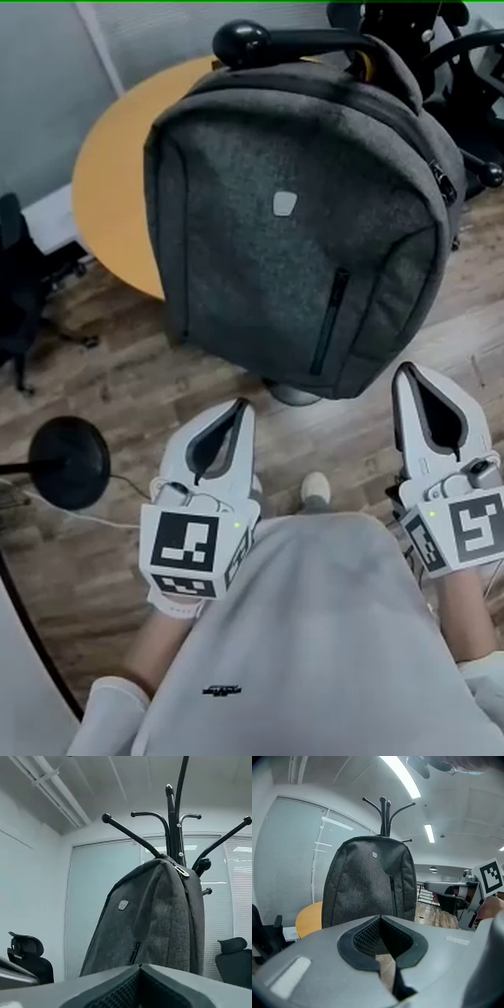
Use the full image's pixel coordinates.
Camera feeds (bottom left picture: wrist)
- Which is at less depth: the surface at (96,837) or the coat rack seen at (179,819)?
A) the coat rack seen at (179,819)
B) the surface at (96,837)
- A
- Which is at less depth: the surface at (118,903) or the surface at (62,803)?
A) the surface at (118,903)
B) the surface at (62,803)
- A
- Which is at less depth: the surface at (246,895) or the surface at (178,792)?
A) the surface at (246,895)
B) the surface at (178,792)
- B
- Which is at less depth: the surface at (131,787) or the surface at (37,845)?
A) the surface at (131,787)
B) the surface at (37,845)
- B
